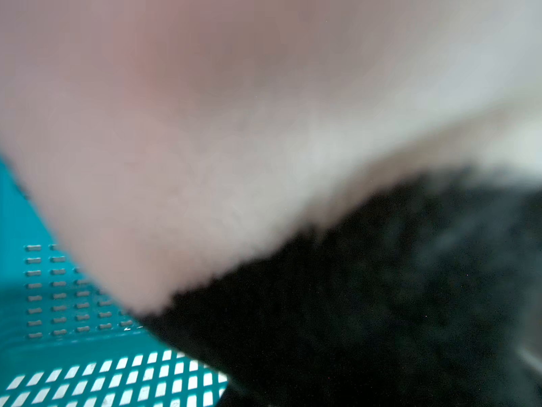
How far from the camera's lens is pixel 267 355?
73 mm

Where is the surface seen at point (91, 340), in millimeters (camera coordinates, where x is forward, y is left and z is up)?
(192, 148, -105)

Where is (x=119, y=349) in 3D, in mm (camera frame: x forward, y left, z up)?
(197, 128, -116)

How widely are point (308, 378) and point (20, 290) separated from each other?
22.8cm

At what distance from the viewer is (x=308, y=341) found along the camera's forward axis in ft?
0.229

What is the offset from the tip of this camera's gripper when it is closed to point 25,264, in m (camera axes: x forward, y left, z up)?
(0.081, 0.188, 0.006)

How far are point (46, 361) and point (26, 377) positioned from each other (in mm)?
14

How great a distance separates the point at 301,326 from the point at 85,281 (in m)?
0.200

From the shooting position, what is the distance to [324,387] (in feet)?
0.224

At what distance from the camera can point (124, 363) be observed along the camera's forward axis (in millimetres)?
197

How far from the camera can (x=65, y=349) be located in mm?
187

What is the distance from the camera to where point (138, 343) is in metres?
0.201

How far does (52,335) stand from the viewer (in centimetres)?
18.4

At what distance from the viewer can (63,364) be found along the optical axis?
186 mm

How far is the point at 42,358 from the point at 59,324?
2.6cm

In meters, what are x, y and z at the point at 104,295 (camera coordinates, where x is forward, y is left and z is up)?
(0.193, 0.139, -0.072)

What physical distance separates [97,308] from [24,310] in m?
0.047

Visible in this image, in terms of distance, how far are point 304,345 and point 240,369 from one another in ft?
0.078

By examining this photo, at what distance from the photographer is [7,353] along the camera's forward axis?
0.176m

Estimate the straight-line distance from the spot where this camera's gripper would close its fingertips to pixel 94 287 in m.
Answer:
0.176
